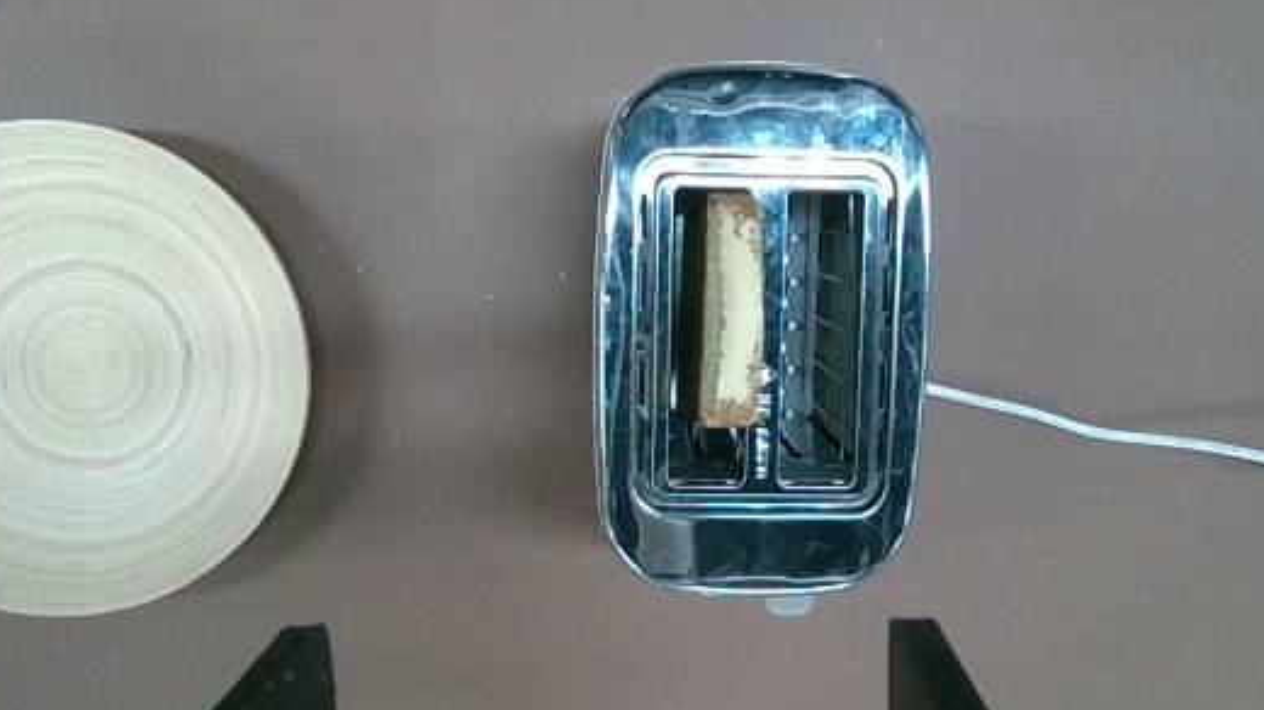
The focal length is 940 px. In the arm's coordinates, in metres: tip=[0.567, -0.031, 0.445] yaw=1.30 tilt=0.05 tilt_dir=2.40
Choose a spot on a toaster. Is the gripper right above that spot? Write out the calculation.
Toaster: pixel (633, 319)
Going straight down, the gripper lands at: (633, 382)
Error right in the picture: about 0.001 m
Error up in the picture: about 0.028 m
Picture right, in the arm's axes = (cos(yaw), sin(yaw)) = (cos(1.30), sin(1.30)) = (0.267, 0.964)
Picture up, in the arm's axes = (-sin(yaw), cos(yaw)) = (-0.964, 0.267)
Move = error right * picture right + error up * picture up = 0.001 * (0.267, 0.964) + 0.028 * (-0.964, 0.267) = (-0.027, 0.008) m
New position = tip + move = (0.567, -0.031) + (-0.027, 0.008) = (0.540, -0.023) m
Distance to move = sqrt((-0.027)^2 + 0.008^2) = 0.028 m
Lined up (within 0.02 m)? 0.028 >= 0.02, so no
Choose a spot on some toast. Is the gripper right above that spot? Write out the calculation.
Toast: pixel (730, 305)
Going straight down, the gripper lands at: (633, 382)
Error right in the picture: about 0.045 m
Error up in the picture: about 0.035 m
Picture right, in the arm's axes = (cos(yaw), sin(yaw)) = (cos(1.30), sin(1.30)) = (0.267, 0.964)
Picture up, in the arm's axes = (-sin(yaw), cos(yaw)) = (-0.964, 0.267)
Move = error right * picture right + error up * picture up = 0.045 * (0.267, 0.964) + 0.035 * (-0.964, 0.267) = (-0.022, 0.053) m
New position = tip + move = (0.567, -0.031) + (-0.022, 0.053) = (0.545, 0.022) m
Distance to move = sqrt((-0.022)^2 + 0.053^2) = 0.057 m
Lined up (within 0.02 m)? 0.057 >= 0.02, so no
